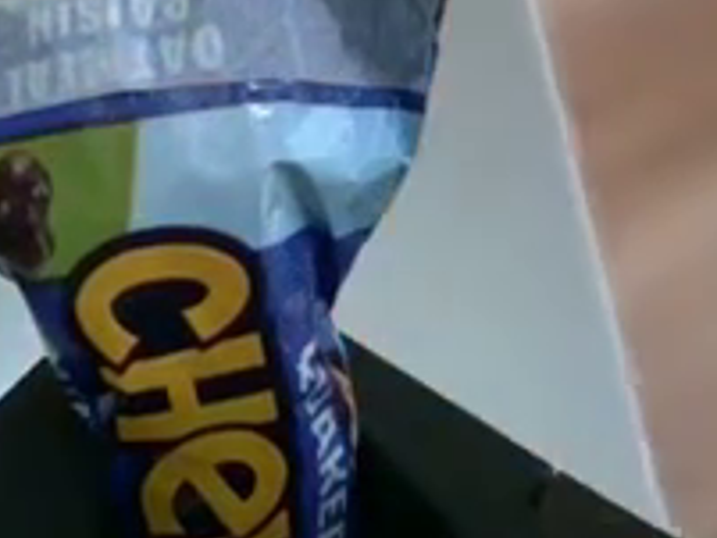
1. How far does the camera sit from pixel (x=101, y=33)? Answer in a sentence.
The range from the camera to pixel (x=101, y=33) is 3 inches.
2. How far does the camera sit from pixel (x=73, y=176)? Answer in a sentence.
The range from the camera to pixel (x=73, y=176) is 3 inches.
3. How far does the camera sit from pixel (x=212, y=436)? Answer in a sentence.
The range from the camera to pixel (x=212, y=436) is 3 inches.
4. How far does the camera sit from pixel (x=675, y=190)? Answer in a sentence.
The range from the camera to pixel (x=675, y=190) is 13 inches.
5. How far does the camera sit from pixel (x=622, y=126)? Answer in a sentence.
The range from the camera to pixel (x=622, y=126) is 12 inches.
6. How far does the camera sit from pixel (x=419, y=254)? Answer in a sentence.
The range from the camera to pixel (x=419, y=254) is 10 inches.
7. How far does pixel (x=23, y=236) lie from the point of view of this shot? Answer in a sentence.
The estimated depth of pixel (x=23, y=236) from the camera is 3 inches.
